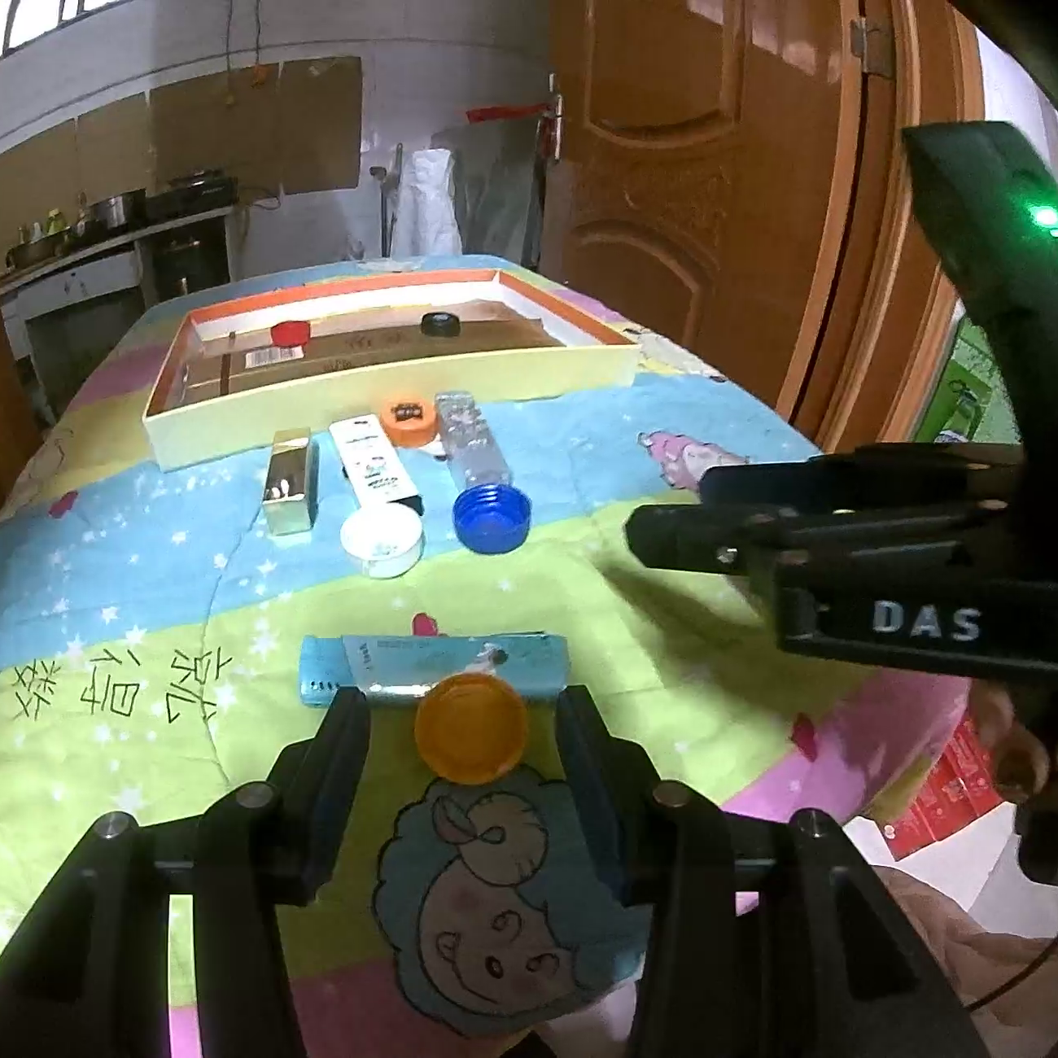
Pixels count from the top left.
The orange cap @ column 472, row 725 lies, in relation to the bright cartoon-sheep cloth @ column 133, row 622, on the right side of it in the image.
Toward the shallow orange-rimmed box @ column 590, row 354, the bright cartoon-sheep cloth @ column 133, row 622 must move in the image in this vertical direction: up.
Pushing the bright cartoon-sheep cloth @ column 133, row 622 to the shallow orange-rimmed box @ column 590, row 354 moves it, in depth from the camera, farther
